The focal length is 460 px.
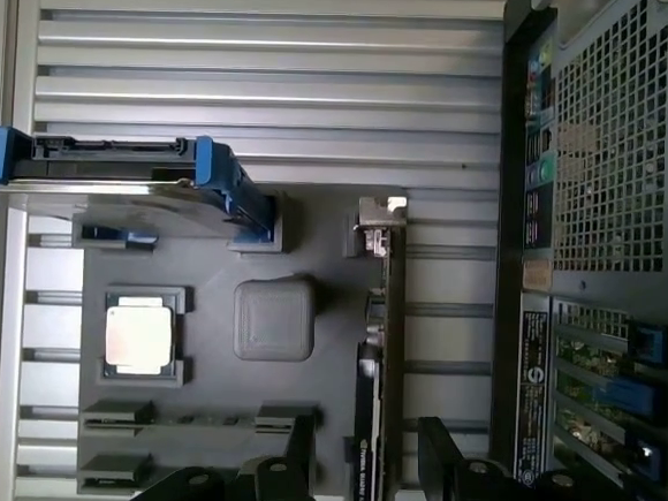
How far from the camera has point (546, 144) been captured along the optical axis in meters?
0.260

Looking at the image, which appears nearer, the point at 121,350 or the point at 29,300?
the point at 121,350

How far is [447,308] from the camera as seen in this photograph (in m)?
0.301

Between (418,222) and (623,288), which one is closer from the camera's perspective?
(623,288)

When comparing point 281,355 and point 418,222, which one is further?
point 418,222

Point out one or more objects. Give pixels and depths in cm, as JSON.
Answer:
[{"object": "case wall", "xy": [592, 204], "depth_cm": 21.3}, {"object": "square silver CPU", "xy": [141, 334], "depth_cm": 28.1}]

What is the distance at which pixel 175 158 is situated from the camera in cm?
15.4

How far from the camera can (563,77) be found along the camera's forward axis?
24.3 cm

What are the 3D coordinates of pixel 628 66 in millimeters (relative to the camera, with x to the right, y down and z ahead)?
(125, -78, 192)

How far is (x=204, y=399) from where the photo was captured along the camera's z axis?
0.294 meters

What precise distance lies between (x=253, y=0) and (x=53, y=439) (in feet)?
1.080

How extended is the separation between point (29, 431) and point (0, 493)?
0.045 m

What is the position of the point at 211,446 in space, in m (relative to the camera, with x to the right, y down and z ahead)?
(-0.078, 0.125, 0.286)

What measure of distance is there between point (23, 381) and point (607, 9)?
402 mm

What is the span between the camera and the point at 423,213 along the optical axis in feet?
0.998

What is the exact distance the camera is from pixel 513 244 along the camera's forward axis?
289mm

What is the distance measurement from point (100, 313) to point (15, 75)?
0.584ft

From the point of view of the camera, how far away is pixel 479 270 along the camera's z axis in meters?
0.302
